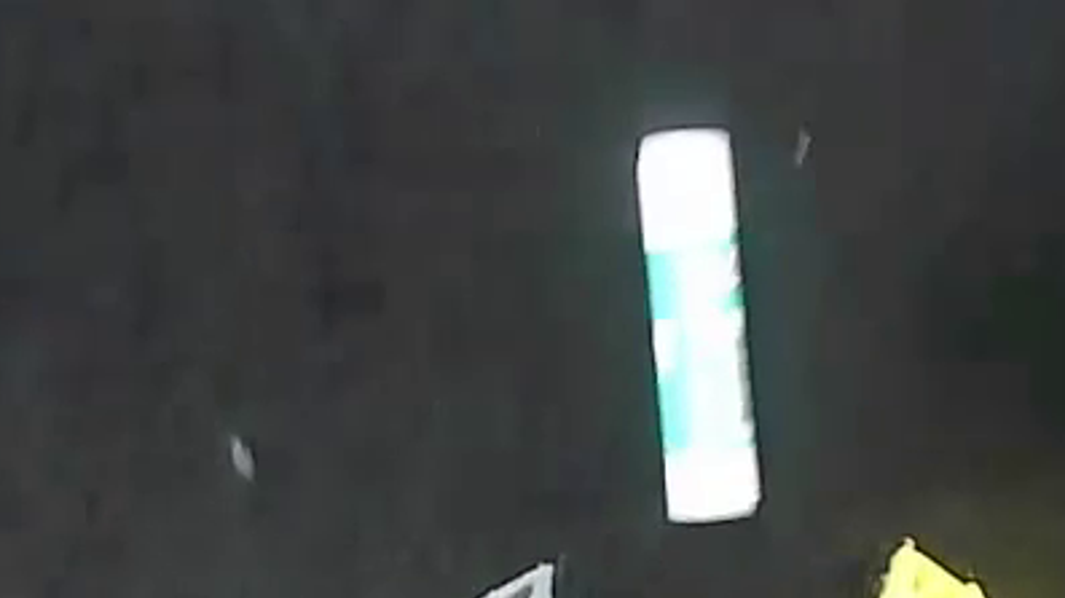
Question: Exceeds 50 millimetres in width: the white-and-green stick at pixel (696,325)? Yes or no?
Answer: no

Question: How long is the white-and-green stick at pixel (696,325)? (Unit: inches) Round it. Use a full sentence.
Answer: Tip to tip, the white-and-green stick at pixel (696,325) measures about 3 inches.

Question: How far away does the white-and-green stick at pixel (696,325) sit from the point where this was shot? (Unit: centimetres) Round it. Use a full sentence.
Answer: In this image, the depth of the white-and-green stick at pixel (696,325) is roughly 26 centimetres.

